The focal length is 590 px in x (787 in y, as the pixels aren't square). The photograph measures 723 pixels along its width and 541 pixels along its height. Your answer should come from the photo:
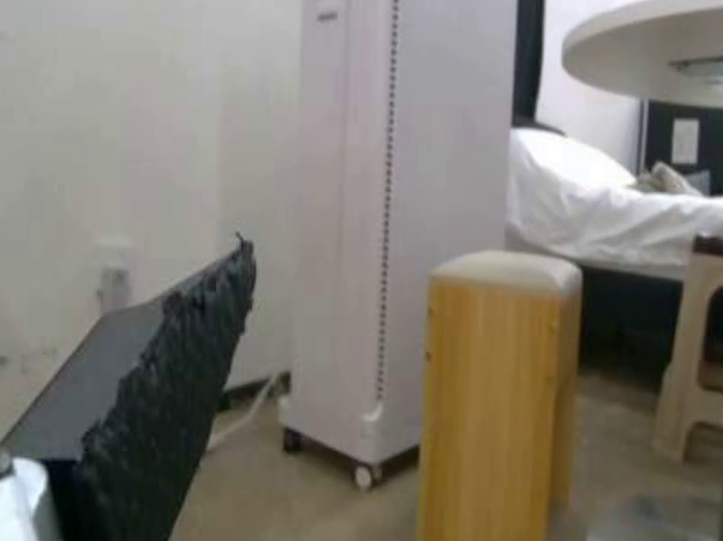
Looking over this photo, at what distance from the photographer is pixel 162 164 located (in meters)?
1.579

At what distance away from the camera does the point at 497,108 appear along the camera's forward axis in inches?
61.02

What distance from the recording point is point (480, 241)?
1559mm

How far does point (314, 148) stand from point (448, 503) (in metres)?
0.681

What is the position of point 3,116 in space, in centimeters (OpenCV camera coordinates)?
(-72.8, -23.8, 131.5)

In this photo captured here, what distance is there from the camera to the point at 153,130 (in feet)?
5.086

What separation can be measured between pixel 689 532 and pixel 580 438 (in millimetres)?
523

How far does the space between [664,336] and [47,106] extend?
2.130 metres

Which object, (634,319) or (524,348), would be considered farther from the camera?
(634,319)

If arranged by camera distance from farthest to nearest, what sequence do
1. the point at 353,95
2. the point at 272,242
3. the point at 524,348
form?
the point at 272,242 → the point at 353,95 → the point at 524,348

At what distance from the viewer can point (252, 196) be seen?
1.793 m

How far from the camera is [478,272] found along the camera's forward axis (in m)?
1.032

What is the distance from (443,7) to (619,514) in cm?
95.3

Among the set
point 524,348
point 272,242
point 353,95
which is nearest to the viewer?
point 524,348

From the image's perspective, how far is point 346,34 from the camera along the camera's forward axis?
1.309 meters

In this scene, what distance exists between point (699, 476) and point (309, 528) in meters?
1.011

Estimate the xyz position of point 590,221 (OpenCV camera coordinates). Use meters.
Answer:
(0.902, -0.147, 2.195)

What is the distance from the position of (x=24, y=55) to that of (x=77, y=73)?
10.4 cm

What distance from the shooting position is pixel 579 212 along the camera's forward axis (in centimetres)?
222.0

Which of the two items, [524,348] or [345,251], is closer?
[524,348]

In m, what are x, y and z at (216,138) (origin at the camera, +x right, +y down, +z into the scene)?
(-0.391, -0.275, 1.686)

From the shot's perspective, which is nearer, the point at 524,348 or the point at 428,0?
the point at 524,348

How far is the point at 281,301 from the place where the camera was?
1.921m
